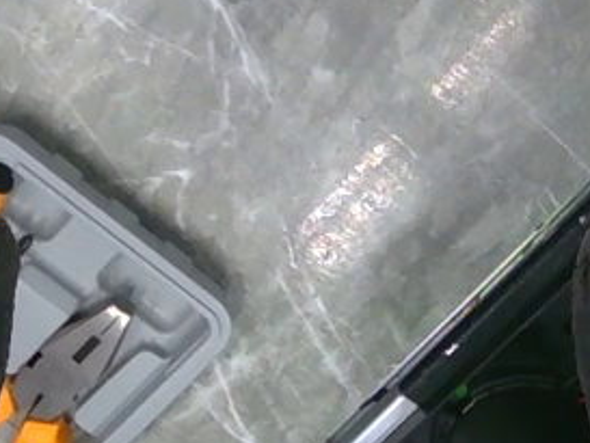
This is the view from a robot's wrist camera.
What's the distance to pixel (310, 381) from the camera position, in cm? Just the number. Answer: 38.9
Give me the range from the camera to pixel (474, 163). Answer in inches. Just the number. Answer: 13.7
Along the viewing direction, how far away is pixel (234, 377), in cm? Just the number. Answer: 38.9
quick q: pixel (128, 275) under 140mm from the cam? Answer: no
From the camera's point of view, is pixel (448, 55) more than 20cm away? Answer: yes
